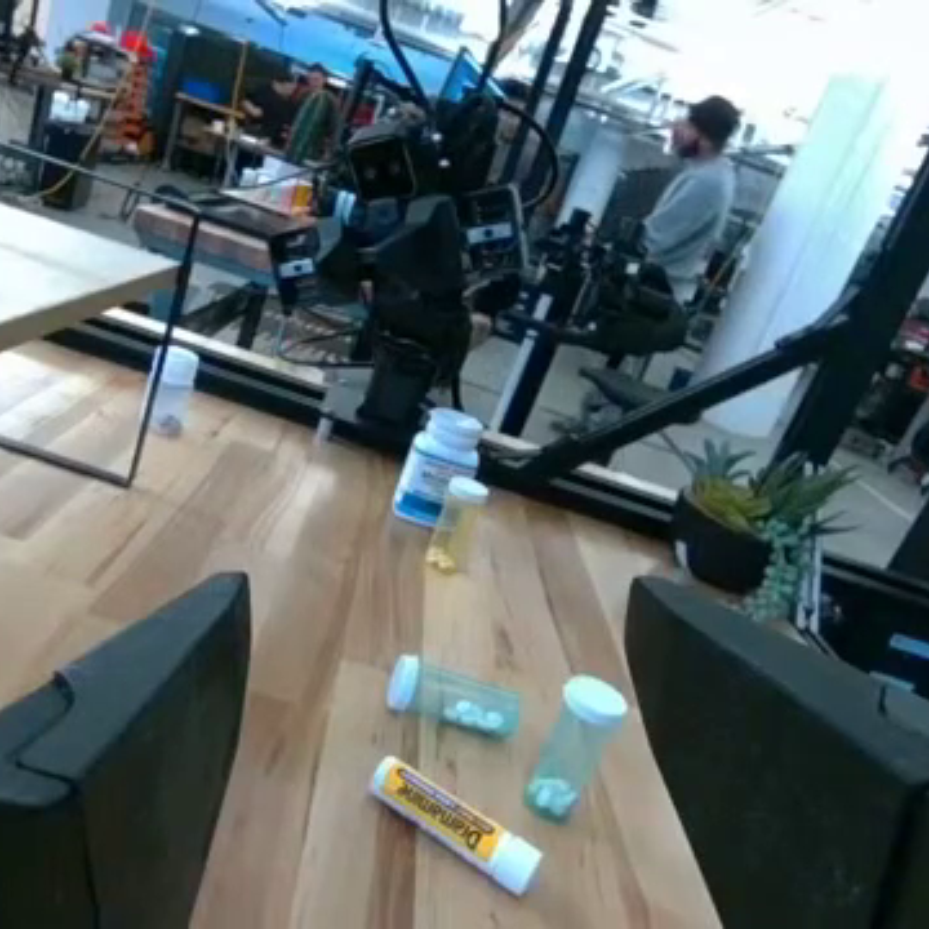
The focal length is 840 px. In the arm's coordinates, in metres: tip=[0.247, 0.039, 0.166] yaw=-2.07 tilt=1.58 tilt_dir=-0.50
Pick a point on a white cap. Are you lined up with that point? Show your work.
White cap: pixel (594, 700)
Going straight down, the gripper lands: below the image
Gap right in the image ≈ 0.123 m
Gap up in the image ≈ 0.203 m
Image right, in the arm's axes = (cos(yaw), sin(yaw)) = (cos(-2.07), sin(-2.07)) = (-0.479, -0.878)
Image up, in the arm's axes = (-sin(yaw), cos(yaw)) = (0.878, -0.479)
Move = gap right × image right + gap up × image up = 0.123 × (-0.479, -0.878) + 0.203 × (0.878, -0.479) = (0.119, -0.205) m
New position = tip + move = (0.247, 0.039) + (0.119, -0.205) = (0.366, -0.166) m
Distance to move = √(0.119² + (-0.205)²) = 0.237 m
Lined up (within 0.02 m)? 0.237 ≥ 0.02, so no
